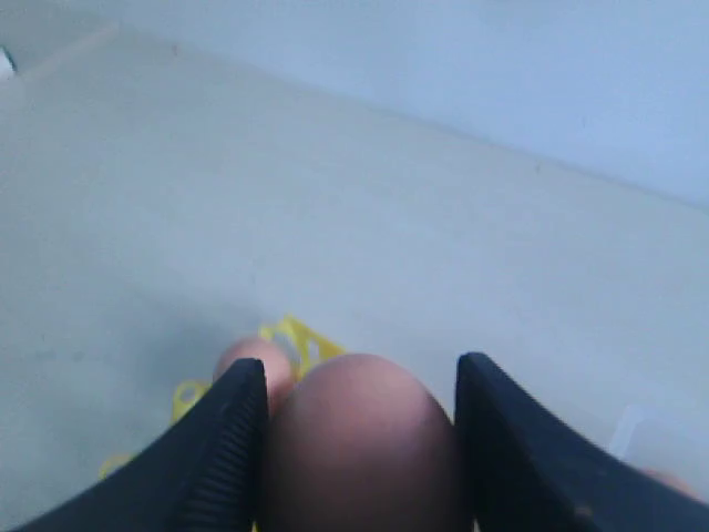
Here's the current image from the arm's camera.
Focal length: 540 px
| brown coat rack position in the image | Brown coat rack not found |
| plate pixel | Not found |
| camera-to-spot at pixel x=666, y=264 distance | 38.5cm |
